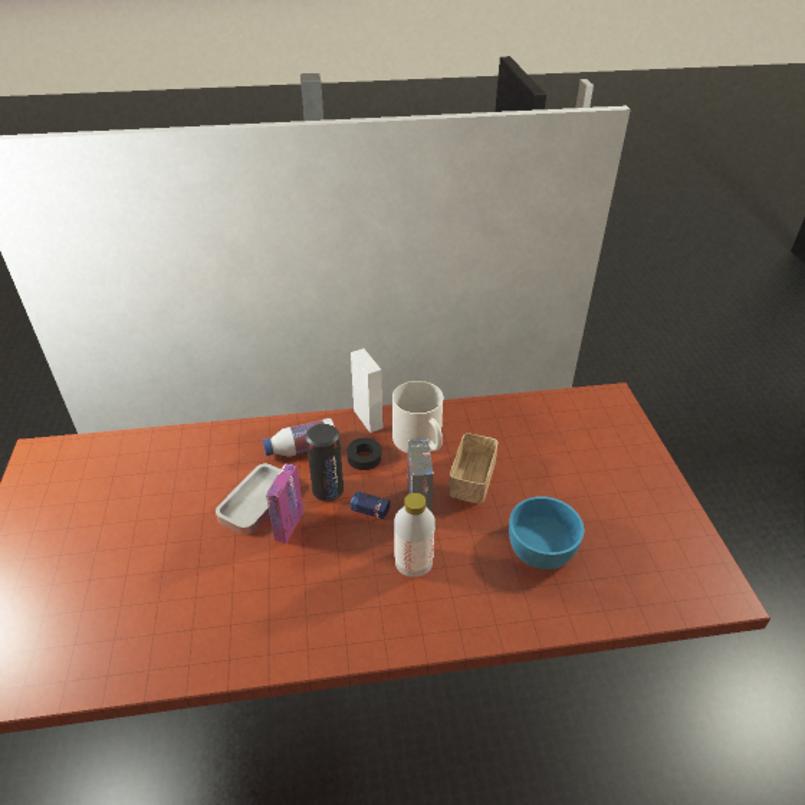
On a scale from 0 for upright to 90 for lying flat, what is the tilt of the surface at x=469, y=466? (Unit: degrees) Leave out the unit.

89

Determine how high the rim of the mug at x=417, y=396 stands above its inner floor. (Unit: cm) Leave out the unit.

9.4

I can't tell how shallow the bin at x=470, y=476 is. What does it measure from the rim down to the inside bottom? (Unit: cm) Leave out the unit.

4.6

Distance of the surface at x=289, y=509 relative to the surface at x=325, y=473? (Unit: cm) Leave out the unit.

8.1

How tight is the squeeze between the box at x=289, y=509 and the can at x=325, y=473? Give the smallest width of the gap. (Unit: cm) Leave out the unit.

3.3

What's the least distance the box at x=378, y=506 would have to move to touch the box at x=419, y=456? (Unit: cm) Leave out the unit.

3.2

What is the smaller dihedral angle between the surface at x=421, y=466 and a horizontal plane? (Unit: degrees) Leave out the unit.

1

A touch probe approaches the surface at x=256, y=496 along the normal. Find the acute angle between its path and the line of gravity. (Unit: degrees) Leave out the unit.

0

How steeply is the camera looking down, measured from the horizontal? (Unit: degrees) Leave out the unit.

41

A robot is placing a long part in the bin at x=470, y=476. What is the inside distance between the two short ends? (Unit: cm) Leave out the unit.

10.8

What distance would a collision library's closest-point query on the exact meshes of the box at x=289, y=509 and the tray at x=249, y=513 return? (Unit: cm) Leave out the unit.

2.6

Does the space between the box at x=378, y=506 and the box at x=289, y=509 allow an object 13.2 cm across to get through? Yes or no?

no

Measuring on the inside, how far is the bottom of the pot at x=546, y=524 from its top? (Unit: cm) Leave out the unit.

3.7

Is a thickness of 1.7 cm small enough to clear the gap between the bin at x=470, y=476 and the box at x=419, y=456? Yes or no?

yes

